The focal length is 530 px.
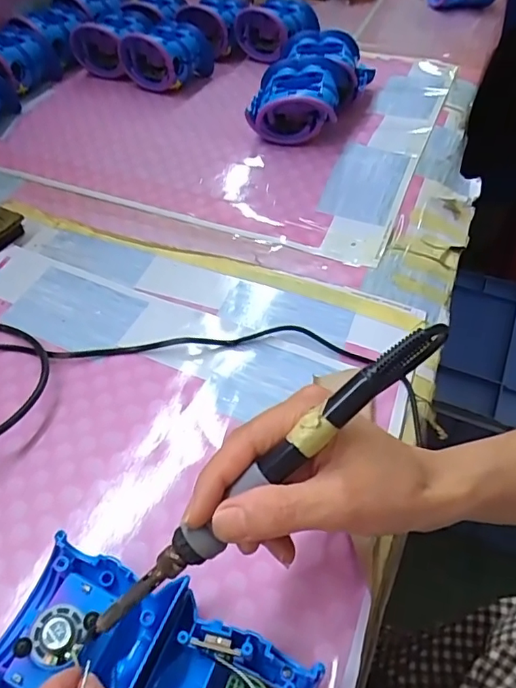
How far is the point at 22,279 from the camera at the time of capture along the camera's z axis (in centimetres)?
47.0

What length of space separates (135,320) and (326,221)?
0.683ft

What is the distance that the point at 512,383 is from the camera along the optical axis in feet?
2.619

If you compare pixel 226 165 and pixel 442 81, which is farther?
pixel 442 81

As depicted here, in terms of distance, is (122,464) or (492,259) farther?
(492,259)

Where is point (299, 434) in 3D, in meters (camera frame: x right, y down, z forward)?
(0.018, 0.040, 0.237)

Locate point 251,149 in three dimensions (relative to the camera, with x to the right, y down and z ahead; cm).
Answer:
(-0.7, -20.9, 55.7)

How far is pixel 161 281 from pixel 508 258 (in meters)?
1.211

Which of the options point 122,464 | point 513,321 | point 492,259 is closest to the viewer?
point 122,464

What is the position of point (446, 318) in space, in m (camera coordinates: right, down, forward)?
(0.162, -0.022, 0.453)

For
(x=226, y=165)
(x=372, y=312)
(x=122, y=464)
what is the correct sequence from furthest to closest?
(x=226, y=165), (x=372, y=312), (x=122, y=464)

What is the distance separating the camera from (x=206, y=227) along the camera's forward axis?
51.4cm

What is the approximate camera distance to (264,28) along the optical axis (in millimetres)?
663

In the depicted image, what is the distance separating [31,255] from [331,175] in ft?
0.998

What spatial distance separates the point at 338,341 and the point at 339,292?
0.174ft

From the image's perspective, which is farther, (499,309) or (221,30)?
(499,309)

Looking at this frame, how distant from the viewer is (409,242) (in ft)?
1.597

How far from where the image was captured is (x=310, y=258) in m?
0.480

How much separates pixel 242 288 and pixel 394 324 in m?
0.131

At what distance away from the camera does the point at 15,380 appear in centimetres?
40.7

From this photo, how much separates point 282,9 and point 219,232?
365 millimetres

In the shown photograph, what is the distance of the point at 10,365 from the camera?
41.5 cm

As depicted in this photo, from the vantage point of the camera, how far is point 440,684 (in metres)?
0.444
